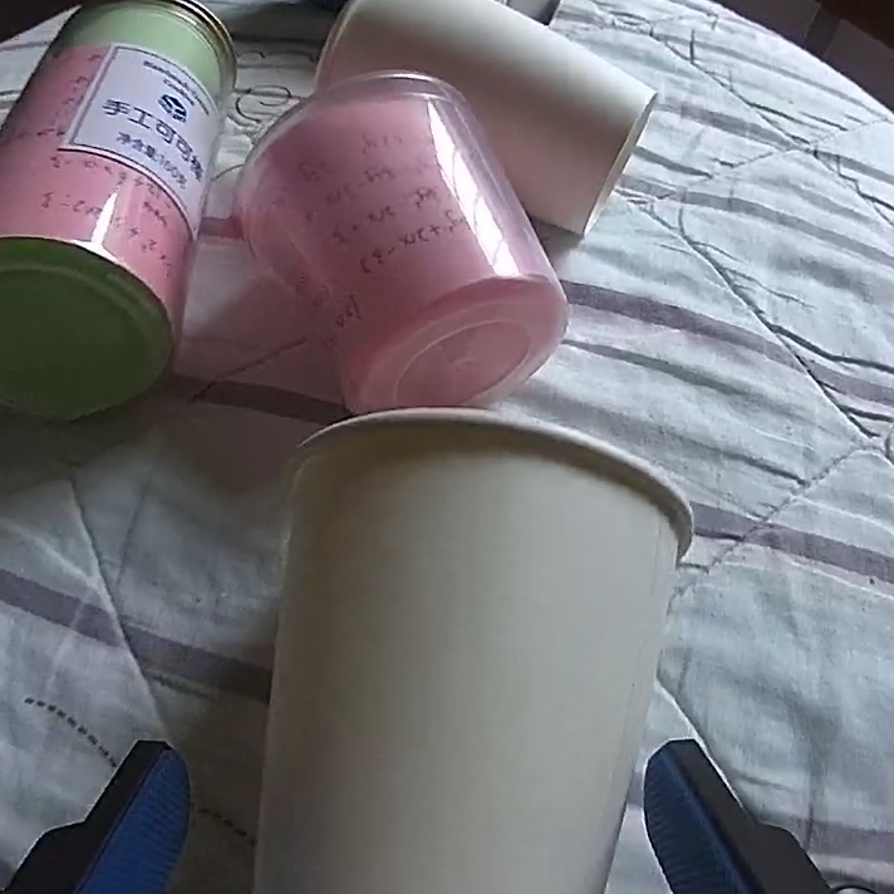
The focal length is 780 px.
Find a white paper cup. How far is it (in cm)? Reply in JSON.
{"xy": [480, 569], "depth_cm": 10.3}
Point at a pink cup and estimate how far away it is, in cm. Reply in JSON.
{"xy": [376, 195], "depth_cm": 15.6}
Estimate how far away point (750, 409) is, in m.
0.195
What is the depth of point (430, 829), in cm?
9.7
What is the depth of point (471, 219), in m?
0.156
